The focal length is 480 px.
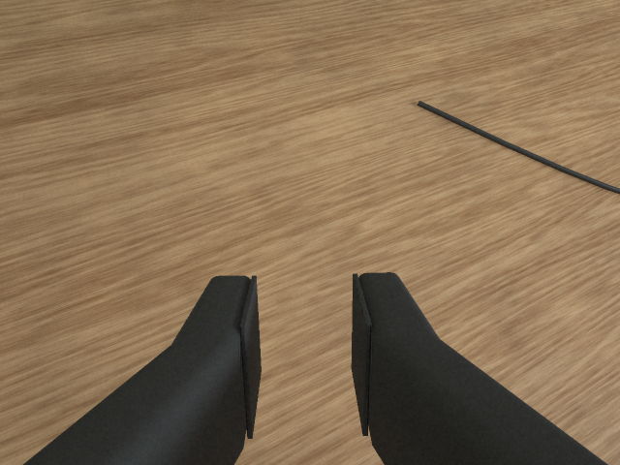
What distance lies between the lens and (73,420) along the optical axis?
208 mm

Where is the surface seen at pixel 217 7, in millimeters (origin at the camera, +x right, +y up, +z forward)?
(-69, 167, 355)

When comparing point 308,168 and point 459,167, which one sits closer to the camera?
point 308,168

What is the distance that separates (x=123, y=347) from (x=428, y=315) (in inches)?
6.25

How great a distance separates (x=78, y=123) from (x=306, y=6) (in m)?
0.198

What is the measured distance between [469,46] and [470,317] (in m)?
0.235

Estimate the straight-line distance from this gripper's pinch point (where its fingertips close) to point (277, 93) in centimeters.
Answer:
24.7

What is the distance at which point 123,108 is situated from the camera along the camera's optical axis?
29.4 centimetres

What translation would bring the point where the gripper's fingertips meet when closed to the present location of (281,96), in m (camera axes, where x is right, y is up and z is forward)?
(-0.018, 0.112, 0.218)

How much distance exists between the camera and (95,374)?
0.218m

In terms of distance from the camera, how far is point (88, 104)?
0.290m

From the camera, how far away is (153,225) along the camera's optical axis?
26.0cm

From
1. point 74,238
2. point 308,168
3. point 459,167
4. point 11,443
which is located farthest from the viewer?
point 459,167

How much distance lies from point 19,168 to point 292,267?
159 millimetres

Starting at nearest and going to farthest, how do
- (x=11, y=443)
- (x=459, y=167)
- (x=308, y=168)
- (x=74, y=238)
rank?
1. (x=11, y=443)
2. (x=74, y=238)
3. (x=308, y=168)
4. (x=459, y=167)

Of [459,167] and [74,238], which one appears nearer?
[74,238]

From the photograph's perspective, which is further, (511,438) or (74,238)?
(74,238)

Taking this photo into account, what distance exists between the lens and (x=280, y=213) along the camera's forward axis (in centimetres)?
27.8

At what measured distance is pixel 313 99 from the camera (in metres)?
0.327

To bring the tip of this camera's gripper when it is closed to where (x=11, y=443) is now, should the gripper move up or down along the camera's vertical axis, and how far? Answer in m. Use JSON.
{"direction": "down", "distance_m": 0.068}

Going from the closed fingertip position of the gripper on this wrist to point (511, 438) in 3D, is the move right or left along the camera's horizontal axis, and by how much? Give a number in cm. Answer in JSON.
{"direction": "right", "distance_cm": 2.4}

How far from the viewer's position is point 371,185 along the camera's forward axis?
30.1 centimetres

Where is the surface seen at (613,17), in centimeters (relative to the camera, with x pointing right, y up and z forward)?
(28.7, 20.3, 45.1)

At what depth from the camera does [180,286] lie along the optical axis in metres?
0.246

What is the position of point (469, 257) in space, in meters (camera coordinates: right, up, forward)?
(0.096, -0.015, 0.288)

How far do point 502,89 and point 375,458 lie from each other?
0.287 meters

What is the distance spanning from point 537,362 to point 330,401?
0.119 metres
